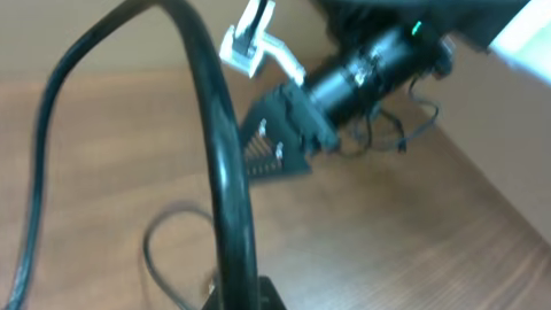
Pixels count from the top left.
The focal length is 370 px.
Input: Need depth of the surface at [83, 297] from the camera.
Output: Roughly 40 cm.
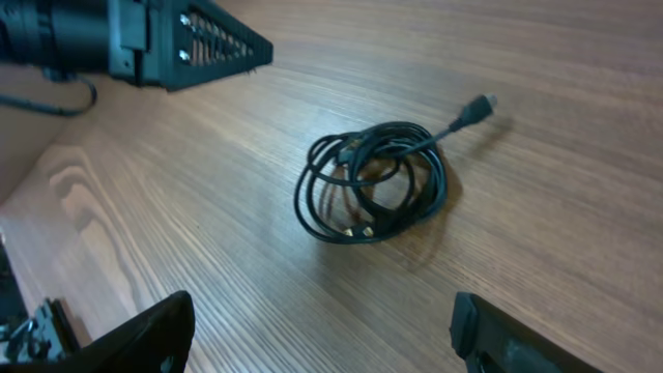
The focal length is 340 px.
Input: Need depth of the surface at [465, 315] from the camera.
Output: Roughly 9 cm.
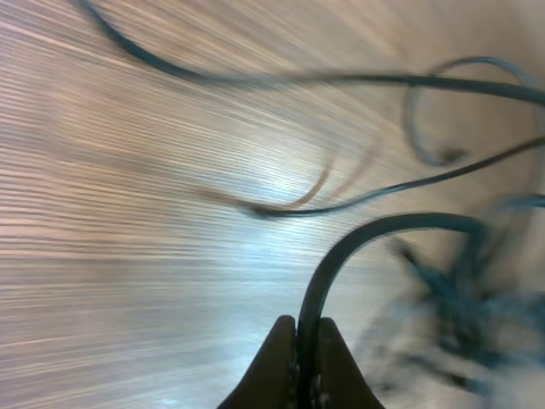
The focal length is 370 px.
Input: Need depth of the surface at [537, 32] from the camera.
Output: Roughly 53 cm.
